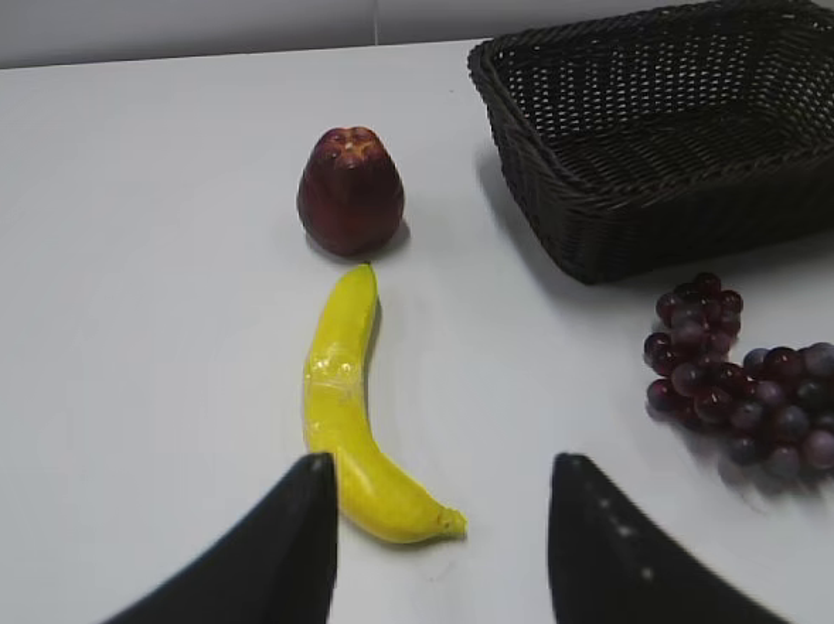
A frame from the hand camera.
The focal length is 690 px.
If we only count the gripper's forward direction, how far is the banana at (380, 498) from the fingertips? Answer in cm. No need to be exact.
18 cm or so.

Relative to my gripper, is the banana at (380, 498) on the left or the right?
Should be left.

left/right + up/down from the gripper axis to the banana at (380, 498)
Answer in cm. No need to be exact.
It's 3 cm left and 13 cm down.

